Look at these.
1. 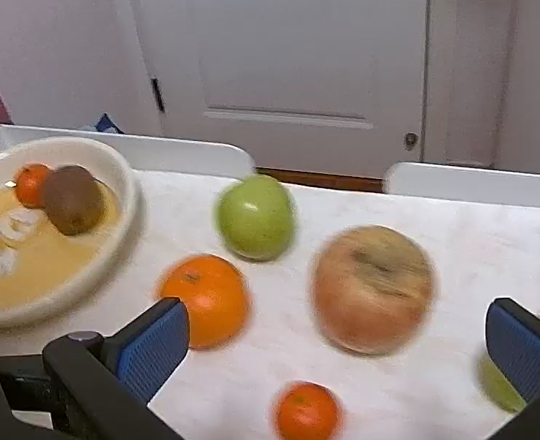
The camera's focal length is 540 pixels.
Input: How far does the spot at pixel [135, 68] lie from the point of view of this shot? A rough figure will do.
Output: 135 cm
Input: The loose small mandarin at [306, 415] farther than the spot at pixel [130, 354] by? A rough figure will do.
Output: 14 cm
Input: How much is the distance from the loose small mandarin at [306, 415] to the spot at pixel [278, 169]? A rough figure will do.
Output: 124 cm
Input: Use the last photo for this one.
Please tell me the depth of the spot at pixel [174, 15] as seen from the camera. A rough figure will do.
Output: 124 cm
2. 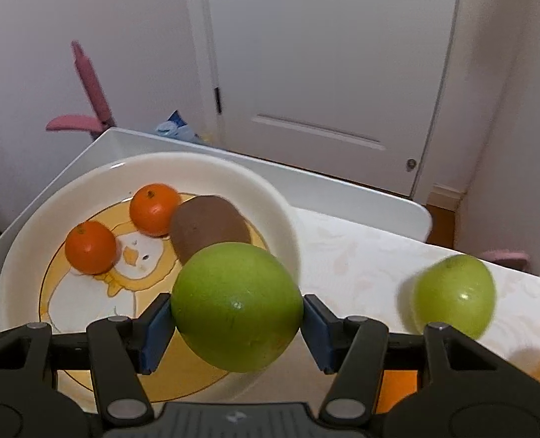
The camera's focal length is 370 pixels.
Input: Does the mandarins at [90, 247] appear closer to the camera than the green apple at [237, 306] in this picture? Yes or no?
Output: no
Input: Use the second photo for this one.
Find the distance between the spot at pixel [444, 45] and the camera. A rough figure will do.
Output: 80 cm
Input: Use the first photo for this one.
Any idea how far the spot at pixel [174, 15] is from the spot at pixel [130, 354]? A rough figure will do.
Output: 126 cm
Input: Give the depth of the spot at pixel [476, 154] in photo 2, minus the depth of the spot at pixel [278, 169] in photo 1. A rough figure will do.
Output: -50 cm
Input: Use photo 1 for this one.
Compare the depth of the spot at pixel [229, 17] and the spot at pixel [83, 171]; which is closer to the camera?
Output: the spot at pixel [83, 171]
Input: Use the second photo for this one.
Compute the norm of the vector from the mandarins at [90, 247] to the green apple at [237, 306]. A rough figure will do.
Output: 14 cm
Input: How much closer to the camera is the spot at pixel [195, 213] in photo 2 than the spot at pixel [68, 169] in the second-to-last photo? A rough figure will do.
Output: 18 cm
